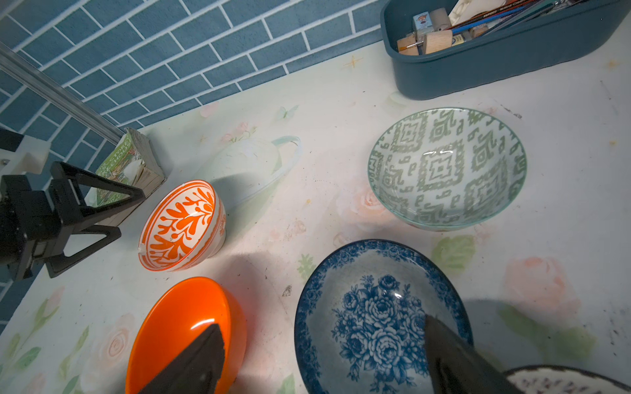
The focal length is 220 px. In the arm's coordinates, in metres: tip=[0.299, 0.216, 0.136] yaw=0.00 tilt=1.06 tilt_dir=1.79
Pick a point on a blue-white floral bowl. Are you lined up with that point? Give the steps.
Blue-white floral bowl: pixel (372, 307)
Going straight down, the gripper lands at: (369, 341)
Error right in the picture: about 0.005 m
Error up in the picture: about 0.025 m
Picture right, in the arm's axes = (cos(yaw), sin(yaw)) = (cos(0.00), sin(0.00)) = (1.000, 0.000)
Picture up, in the arm's axes = (-sin(yaw), cos(yaw)) = (0.000, 1.000)
Move = error right * picture right + error up * picture up = 0.005 * (1.000, 0.000) + 0.025 * (0.000, 1.000) = (0.005, 0.025) m
Goal = tip + move = (0.299, 0.216) + (0.005, 0.025) = (0.304, 0.241) m
Distance to move = sqrt(0.005^2 + 0.025^2) = 0.025 m
Lined up (within 0.02 m)? 0.025 >= 0.02, so no
